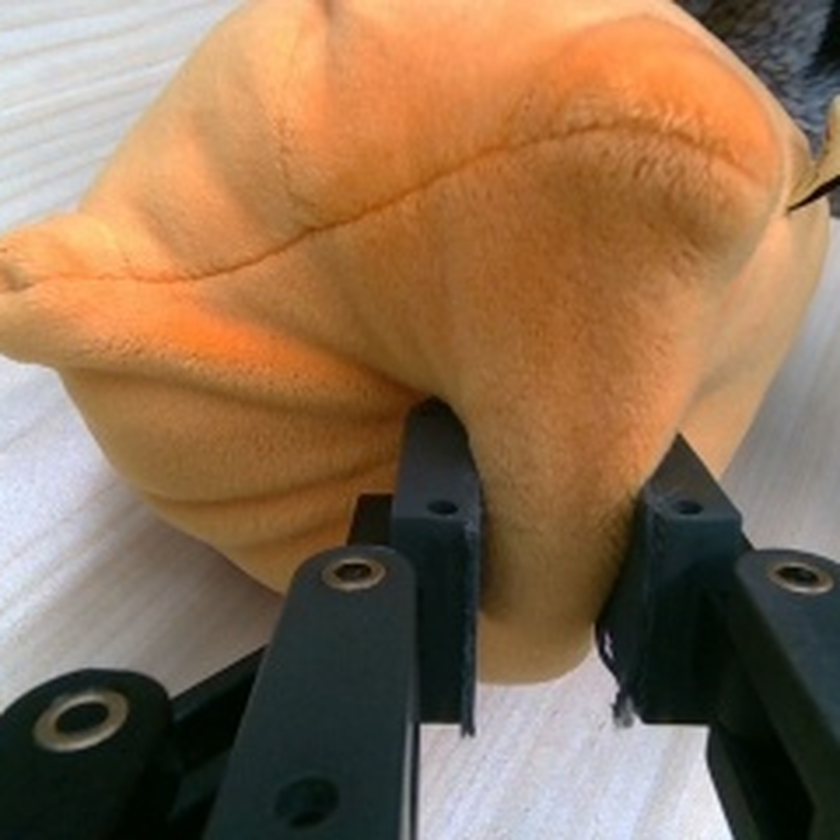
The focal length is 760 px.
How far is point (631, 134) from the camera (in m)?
0.067
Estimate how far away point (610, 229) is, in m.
0.072
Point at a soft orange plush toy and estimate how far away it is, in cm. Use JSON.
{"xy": [453, 201], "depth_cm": 7.6}
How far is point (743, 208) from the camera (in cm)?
6.9
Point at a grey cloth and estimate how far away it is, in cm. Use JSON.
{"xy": [824, 47], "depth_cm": 14.7}
